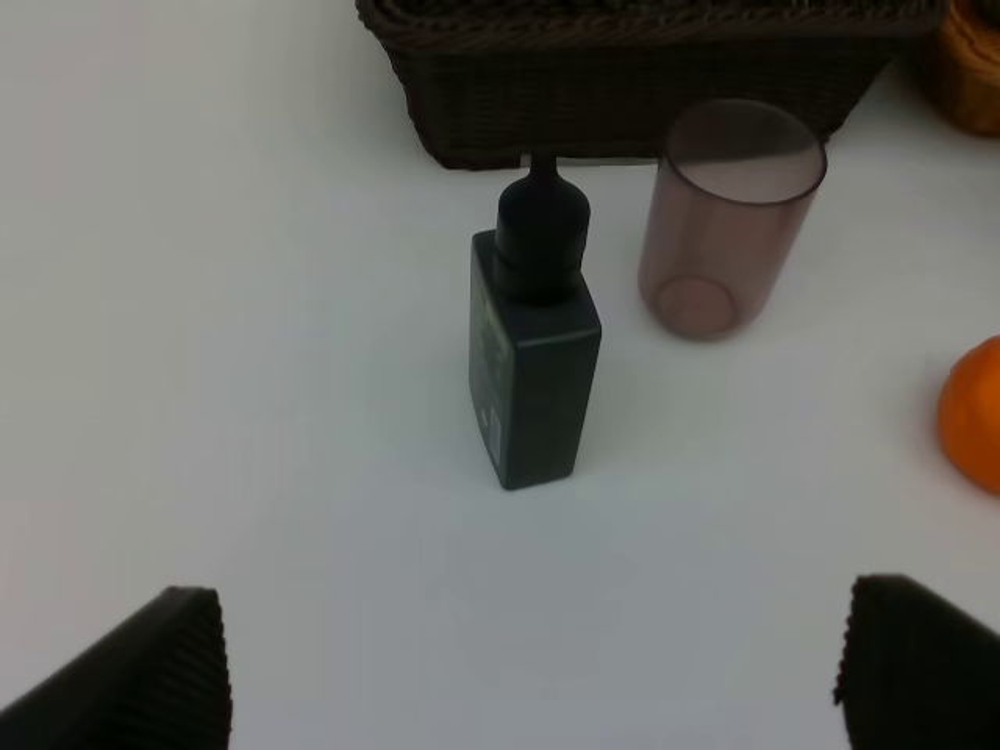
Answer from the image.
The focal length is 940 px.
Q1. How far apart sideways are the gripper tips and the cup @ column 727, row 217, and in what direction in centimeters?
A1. Close to 8.8 cm to the right.

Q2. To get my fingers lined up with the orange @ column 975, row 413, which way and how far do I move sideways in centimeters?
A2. Around 19.4 cm to the right.

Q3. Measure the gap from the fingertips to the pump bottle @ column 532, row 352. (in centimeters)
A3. Something like 21.5 cm.

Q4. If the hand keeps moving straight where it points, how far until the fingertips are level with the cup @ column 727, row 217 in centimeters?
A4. About 28.2 cm along the axis.

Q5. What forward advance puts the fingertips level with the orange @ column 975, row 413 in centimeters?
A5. About 26.0 cm.

